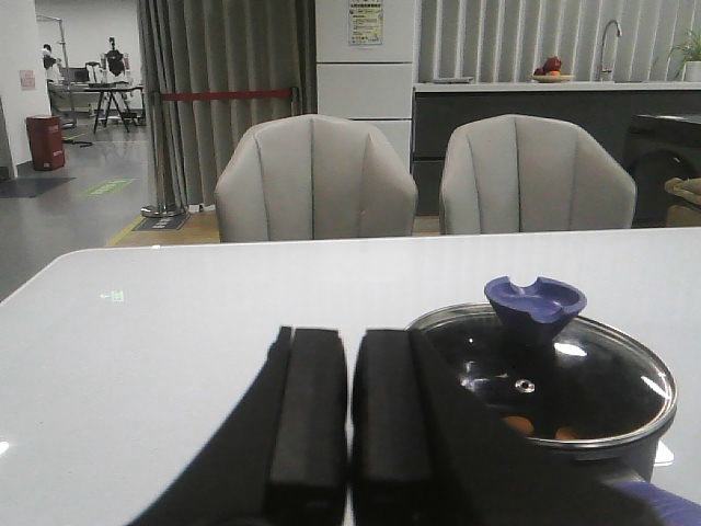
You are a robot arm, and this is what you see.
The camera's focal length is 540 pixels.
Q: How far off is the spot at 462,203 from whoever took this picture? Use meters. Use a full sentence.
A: Along the camera's viewing axis, the spot at 462,203 is 1.300 meters out.
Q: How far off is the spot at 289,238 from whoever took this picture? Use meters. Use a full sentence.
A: Along the camera's viewing axis, the spot at 289,238 is 1.371 meters out.
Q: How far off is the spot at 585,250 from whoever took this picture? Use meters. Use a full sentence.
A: Along the camera's viewing axis, the spot at 585,250 is 0.852 meters out.
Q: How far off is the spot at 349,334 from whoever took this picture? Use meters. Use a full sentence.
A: Along the camera's viewing axis, the spot at 349,334 is 0.584 meters out.
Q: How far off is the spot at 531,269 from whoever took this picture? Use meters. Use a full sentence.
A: Along the camera's viewing axis, the spot at 531,269 is 0.774 meters out.
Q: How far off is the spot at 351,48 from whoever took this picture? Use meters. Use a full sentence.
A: Along the camera's viewing axis, the spot at 351,48 is 3.146 meters out.
